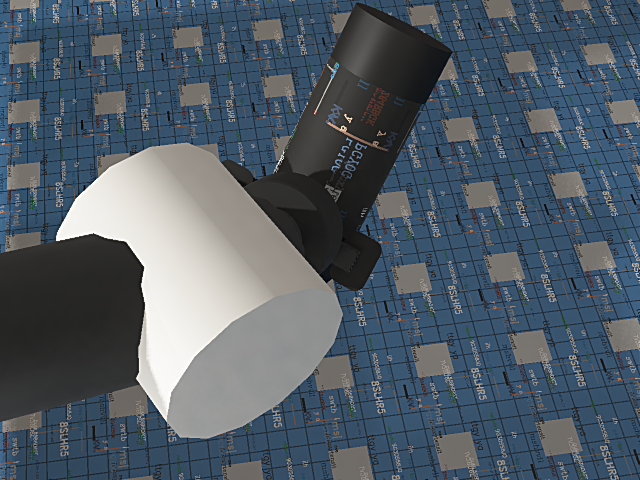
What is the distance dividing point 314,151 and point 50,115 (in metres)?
1.570

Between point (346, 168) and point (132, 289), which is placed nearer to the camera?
point (132, 289)

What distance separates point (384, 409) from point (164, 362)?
1336mm

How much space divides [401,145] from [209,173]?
23.3 cm

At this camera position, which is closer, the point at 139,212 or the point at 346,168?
the point at 139,212

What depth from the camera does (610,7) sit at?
8.036 ft

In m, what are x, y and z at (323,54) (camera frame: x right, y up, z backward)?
(0.008, 0.399, -2.340)

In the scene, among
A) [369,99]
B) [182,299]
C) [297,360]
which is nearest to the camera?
[182,299]

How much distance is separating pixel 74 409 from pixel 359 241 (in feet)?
3.898

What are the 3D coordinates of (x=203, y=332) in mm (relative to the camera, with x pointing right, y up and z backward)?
(-55, -43, -510)

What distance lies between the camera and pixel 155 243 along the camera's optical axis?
0.536 m

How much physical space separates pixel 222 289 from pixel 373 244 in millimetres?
241

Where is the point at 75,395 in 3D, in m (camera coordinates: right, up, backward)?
(-0.121, -0.077, -0.538)

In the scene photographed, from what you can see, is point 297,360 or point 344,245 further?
point 344,245

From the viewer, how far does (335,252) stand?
732mm

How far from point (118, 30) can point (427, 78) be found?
5.717ft

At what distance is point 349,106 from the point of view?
744 millimetres

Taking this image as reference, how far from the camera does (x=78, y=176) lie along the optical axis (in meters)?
2.120

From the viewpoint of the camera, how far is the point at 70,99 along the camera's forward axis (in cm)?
224.6

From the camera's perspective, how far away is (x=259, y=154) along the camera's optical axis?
85.17 inches

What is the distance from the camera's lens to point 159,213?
21.44 inches

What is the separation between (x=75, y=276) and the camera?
524 millimetres

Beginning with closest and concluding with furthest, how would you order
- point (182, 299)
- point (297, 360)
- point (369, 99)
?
point (182, 299), point (297, 360), point (369, 99)
